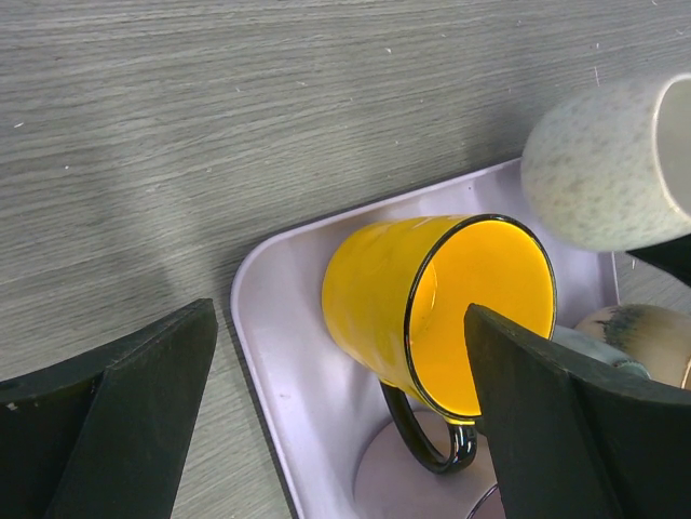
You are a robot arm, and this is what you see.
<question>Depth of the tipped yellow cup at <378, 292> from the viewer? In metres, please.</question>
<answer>About 0.175 metres.</answer>
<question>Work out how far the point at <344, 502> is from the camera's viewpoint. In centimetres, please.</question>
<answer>About 25.0 centimetres.</answer>
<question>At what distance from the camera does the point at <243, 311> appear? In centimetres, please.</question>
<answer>About 21.2 centimetres.</answer>
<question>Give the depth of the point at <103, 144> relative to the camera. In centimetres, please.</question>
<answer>About 18.1 centimetres.</answer>
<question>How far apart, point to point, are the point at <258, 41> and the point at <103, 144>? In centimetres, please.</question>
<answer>About 9.0 centimetres.</answer>
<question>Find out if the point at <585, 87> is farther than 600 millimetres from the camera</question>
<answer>No.</answer>
